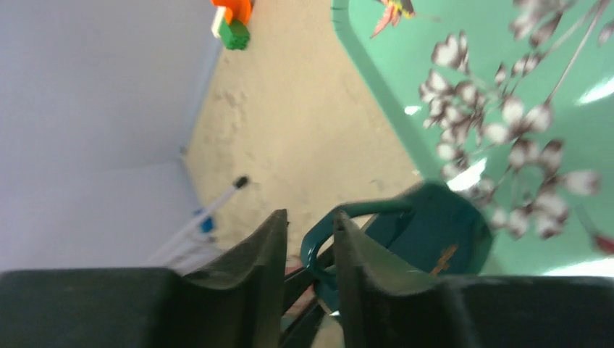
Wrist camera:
**So how far away from us is the point at (358, 305) in this picture? Use centimeters.**
6.9 centimetres

**So how far away from us is the point at (144, 118) in this picture? Use centimeters.**
72.0 centimetres

**So how far away from us is the point at (405, 144) in this picture? Use centimeters.**
30.3 centimetres

**So how far away from us is the point at (510, 36) in this picture? Use centimeters.**
22.6 centimetres

